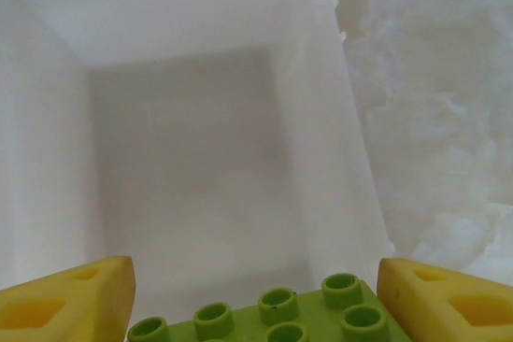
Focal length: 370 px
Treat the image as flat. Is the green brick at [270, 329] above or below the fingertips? below
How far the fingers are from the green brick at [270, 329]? 2.0 cm
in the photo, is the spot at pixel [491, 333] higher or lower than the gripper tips lower
